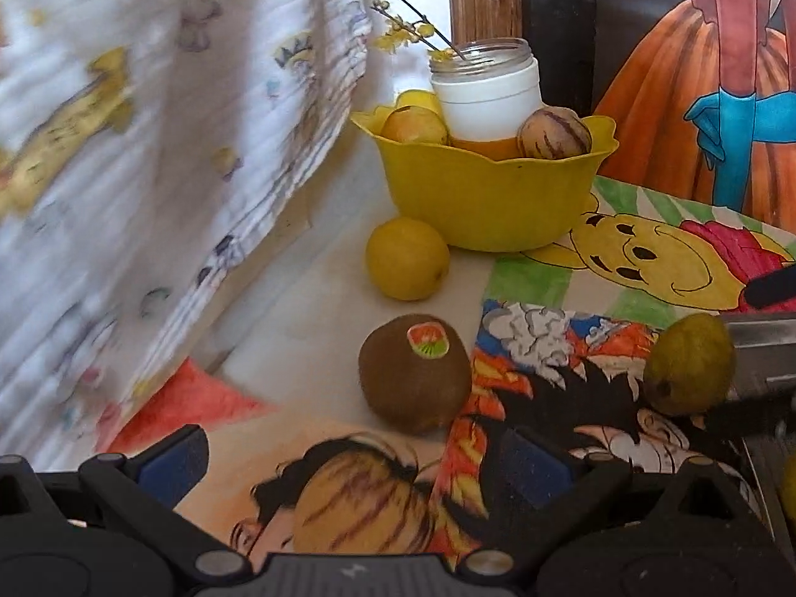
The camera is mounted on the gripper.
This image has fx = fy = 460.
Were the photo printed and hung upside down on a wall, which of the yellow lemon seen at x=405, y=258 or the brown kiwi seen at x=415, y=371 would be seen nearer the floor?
the yellow lemon
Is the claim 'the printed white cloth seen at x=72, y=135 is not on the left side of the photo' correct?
no
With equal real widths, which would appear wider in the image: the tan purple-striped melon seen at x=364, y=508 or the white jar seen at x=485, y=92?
the tan purple-striped melon
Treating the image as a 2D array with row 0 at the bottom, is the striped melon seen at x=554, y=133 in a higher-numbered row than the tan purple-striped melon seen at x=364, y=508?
yes
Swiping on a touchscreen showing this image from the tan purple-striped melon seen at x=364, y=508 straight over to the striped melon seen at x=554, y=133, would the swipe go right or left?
right
